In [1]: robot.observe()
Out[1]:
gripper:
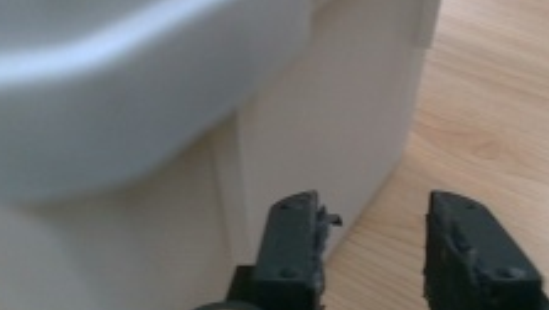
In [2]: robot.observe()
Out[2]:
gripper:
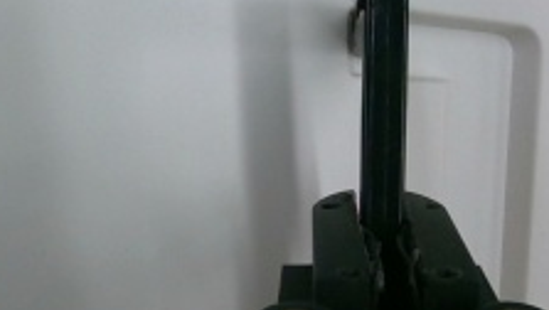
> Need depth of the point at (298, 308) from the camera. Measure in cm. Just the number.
7.4
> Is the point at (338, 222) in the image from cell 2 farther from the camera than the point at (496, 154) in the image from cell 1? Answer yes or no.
No.
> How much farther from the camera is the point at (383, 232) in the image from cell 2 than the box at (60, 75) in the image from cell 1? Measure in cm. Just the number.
2.8
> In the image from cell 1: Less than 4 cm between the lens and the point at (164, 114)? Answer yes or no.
No.
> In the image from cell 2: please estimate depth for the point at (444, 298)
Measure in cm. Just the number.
7.4
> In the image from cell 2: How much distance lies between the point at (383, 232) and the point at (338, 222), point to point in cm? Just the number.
0.8
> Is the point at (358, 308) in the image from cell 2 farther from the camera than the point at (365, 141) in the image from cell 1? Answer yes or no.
No.
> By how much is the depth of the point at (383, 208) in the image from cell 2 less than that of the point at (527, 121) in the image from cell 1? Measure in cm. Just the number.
16.6
